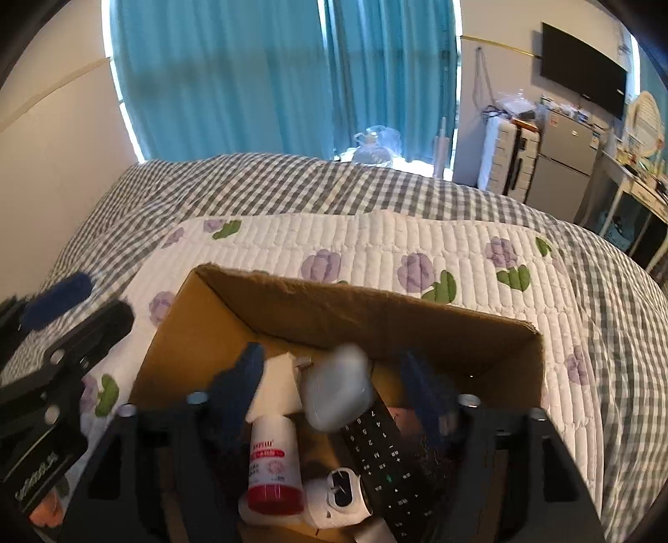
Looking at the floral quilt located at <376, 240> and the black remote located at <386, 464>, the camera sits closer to the black remote.
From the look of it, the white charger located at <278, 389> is 183 millimeters from the camera.
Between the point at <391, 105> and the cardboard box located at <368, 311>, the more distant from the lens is the point at <391, 105>.
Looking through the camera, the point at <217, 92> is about 817 millimeters away.
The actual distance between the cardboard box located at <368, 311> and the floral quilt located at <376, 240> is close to 152 millimeters.
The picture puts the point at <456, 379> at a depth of 183 millimeters.
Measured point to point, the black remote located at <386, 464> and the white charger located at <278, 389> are 98 millimeters apart.
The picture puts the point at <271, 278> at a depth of 142 millimeters.
